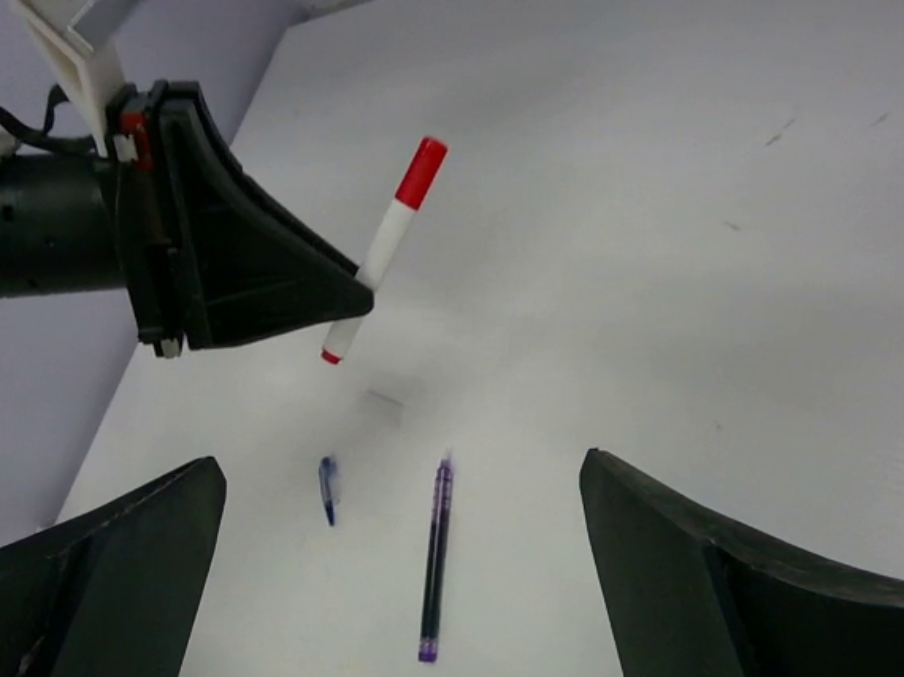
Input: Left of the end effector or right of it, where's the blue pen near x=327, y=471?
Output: Left
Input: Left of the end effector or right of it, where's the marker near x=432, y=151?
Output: Right
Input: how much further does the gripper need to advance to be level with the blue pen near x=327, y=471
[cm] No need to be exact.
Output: Approximately 16 cm
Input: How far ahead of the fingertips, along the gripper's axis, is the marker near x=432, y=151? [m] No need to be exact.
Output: Approximately 0.17 m
